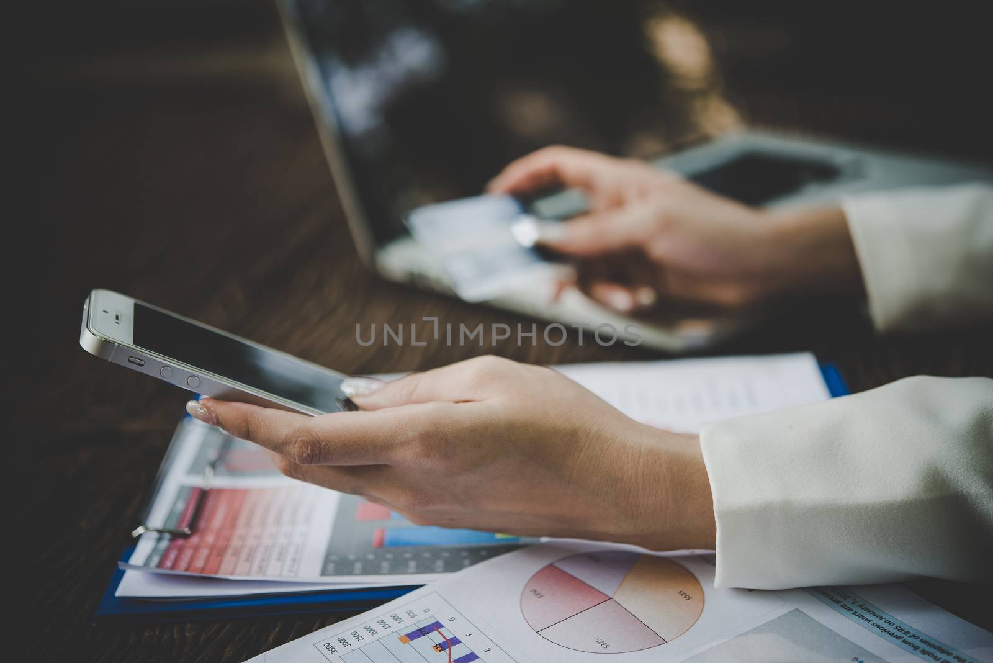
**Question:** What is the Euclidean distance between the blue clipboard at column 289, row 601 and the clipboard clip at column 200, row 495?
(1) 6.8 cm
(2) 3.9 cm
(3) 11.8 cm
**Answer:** 1

